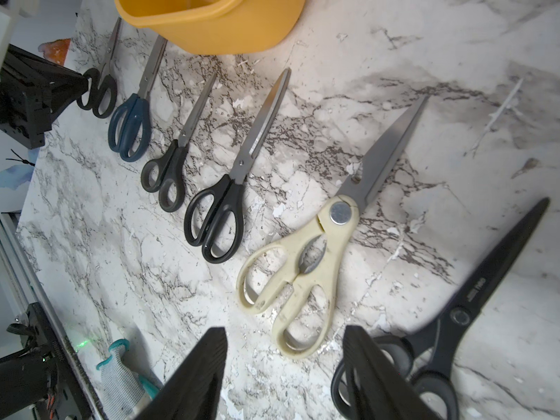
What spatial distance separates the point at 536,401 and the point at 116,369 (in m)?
0.332

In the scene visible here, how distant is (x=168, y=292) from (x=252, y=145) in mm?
169

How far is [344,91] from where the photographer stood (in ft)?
0.560

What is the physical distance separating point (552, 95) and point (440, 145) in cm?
5.3

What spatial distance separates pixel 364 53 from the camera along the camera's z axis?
0.165 m

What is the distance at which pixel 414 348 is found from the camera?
0.148m

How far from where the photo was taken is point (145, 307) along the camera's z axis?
0.857 ft

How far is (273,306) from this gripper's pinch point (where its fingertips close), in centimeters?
10.1

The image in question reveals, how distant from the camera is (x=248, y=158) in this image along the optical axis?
199 millimetres

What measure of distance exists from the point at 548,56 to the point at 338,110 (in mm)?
109

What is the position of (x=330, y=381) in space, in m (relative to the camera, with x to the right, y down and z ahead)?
(0.037, 0.117, 0.174)

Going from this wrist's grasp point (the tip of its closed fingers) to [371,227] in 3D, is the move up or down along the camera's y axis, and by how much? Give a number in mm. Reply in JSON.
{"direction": "up", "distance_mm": 39}

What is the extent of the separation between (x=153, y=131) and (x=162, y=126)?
16mm

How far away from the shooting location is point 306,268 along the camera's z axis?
17.5 cm

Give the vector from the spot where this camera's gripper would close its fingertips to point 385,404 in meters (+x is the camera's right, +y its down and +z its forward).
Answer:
(0.028, -0.003, -0.034)

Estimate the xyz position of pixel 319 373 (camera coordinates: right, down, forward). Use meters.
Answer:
(0.029, 0.114, 0.178)

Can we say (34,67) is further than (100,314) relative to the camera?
No

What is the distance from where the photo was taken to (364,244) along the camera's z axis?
0.164 m

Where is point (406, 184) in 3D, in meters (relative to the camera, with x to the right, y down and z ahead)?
(0.081, -0.015, 0.154)

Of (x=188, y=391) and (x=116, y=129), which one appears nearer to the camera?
(x=188, y=391)

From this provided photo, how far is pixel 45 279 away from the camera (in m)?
0.360

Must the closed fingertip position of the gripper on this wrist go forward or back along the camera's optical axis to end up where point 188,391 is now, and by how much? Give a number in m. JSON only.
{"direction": "back", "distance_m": 0.032}

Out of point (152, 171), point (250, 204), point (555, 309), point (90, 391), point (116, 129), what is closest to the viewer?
point (555, 309)

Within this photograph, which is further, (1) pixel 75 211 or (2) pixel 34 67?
(1) pixel 75 211

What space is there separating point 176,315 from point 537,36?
12.88 inches

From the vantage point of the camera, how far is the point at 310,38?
18.2 centimetres

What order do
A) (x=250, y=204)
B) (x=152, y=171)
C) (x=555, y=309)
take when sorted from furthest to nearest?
(x=152, y=171) > (x=250, y=204) > (x=555, y=309)
